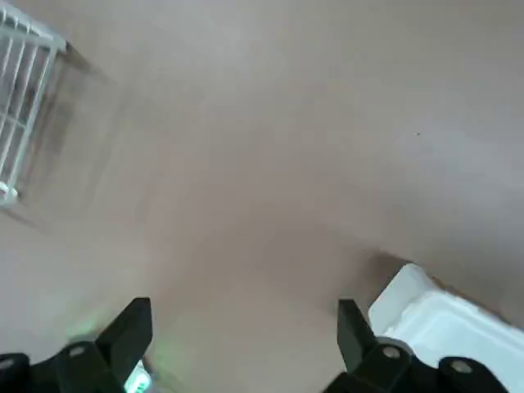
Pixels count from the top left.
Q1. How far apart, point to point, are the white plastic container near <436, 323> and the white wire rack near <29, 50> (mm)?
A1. 753 mm

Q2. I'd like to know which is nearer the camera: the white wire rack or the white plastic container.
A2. the white plastic container

